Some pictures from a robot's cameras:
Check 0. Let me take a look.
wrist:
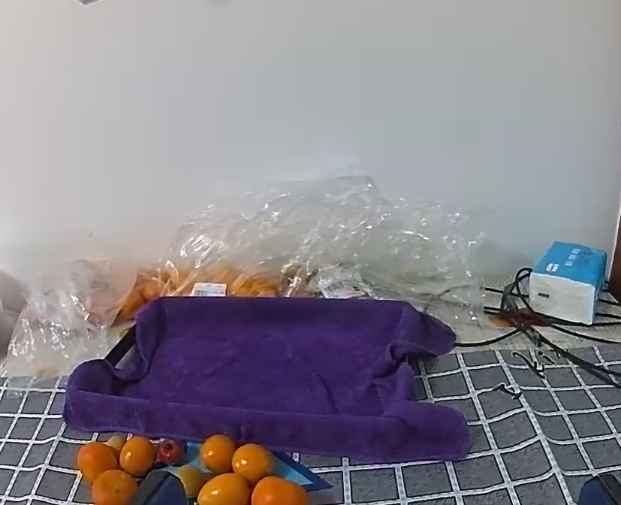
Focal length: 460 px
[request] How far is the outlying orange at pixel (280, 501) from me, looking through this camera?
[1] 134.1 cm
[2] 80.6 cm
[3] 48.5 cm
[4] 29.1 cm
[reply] [4]
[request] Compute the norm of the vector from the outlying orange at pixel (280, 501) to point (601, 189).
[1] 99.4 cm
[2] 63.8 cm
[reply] [2]
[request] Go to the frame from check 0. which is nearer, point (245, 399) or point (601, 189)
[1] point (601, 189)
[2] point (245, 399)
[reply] [2]
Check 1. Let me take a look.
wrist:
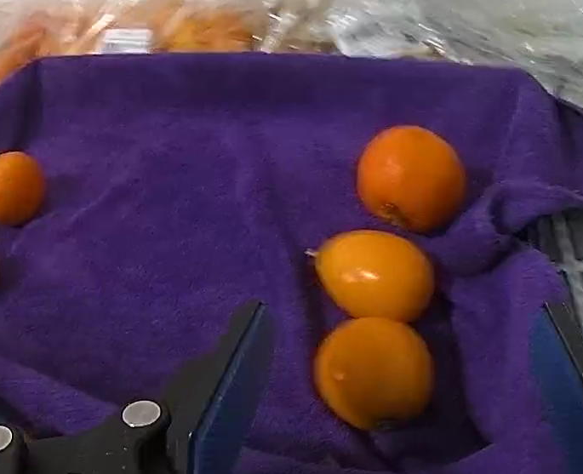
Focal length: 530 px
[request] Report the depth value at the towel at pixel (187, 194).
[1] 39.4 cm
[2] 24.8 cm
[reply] [2]
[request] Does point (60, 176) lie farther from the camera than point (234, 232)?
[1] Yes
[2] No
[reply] [1]
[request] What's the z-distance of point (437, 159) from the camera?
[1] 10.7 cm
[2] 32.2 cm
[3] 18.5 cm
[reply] [3]
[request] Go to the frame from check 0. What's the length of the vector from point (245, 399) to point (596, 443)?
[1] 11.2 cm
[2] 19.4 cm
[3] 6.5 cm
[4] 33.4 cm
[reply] [4]
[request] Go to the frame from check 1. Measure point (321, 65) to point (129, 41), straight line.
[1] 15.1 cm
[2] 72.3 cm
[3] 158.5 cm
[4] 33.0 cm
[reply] [1]
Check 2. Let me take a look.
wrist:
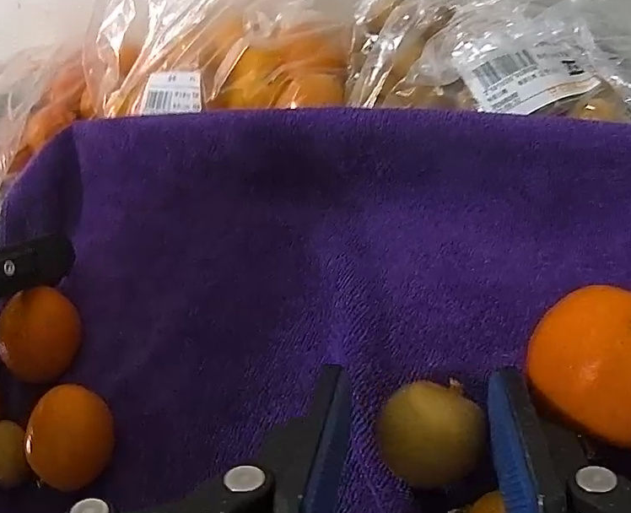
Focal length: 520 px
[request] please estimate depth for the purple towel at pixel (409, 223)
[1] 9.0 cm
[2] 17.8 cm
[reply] [2]
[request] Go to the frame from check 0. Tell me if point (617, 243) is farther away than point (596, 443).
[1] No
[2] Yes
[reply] [2]
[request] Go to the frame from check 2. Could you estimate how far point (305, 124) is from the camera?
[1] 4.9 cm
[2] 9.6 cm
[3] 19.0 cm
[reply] [3]
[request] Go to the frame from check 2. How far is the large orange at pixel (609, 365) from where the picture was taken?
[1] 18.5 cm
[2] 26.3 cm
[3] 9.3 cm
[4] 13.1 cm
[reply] [3]
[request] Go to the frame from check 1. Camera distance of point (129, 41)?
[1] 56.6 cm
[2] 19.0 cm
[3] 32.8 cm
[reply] [3]
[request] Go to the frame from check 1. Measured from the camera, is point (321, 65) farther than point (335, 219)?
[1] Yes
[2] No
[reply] [1]
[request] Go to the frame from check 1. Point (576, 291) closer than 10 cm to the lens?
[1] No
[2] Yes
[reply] [1]
